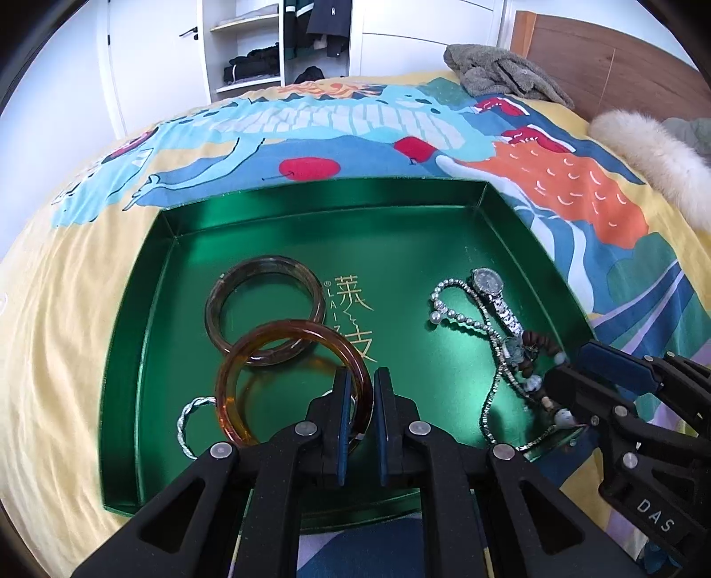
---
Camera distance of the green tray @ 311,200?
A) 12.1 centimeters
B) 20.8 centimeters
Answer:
B
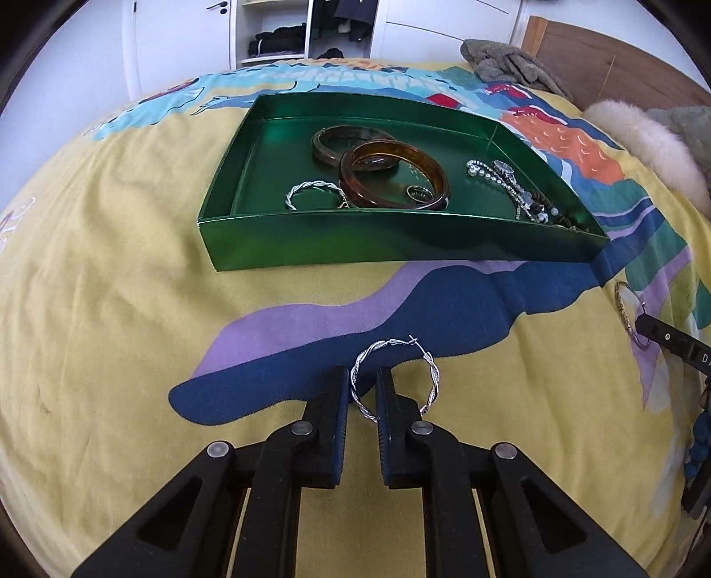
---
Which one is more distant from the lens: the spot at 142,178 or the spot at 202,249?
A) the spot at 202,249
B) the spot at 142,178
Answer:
B
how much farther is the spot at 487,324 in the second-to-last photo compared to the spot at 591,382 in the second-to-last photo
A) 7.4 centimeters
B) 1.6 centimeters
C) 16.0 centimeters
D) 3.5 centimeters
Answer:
A
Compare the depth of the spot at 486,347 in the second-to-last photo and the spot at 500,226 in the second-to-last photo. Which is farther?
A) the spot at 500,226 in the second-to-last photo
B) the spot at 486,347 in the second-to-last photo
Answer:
A
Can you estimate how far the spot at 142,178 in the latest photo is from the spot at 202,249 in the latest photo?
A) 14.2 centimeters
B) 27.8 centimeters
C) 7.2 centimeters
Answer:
A
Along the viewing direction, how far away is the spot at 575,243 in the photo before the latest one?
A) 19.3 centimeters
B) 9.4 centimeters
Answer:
A
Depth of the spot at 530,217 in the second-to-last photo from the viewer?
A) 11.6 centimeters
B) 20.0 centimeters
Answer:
B
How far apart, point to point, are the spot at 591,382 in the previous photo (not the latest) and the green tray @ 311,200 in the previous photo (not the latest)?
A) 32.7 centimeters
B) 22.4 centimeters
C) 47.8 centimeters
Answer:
B
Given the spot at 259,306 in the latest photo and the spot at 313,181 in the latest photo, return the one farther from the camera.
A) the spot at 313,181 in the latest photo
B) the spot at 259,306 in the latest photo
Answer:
A
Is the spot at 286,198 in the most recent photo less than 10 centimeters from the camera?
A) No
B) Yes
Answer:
A
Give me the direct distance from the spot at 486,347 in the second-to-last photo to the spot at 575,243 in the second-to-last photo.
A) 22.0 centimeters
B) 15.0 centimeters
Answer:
B
